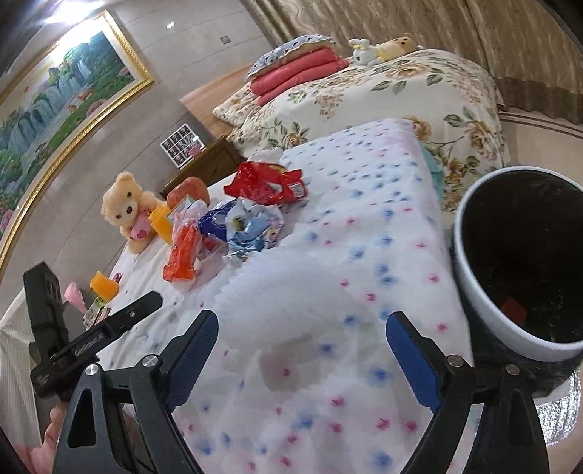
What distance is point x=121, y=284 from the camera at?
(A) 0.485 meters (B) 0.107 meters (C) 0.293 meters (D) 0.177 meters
(A)
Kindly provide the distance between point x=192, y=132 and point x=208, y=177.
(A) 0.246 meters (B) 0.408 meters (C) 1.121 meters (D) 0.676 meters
(B)
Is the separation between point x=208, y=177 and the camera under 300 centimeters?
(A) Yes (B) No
(A)
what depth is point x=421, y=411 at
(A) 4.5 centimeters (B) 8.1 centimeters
(B)
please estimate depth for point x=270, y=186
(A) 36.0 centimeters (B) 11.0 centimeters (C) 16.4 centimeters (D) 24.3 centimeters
(D)
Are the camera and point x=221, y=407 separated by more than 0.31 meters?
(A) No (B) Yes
(A)
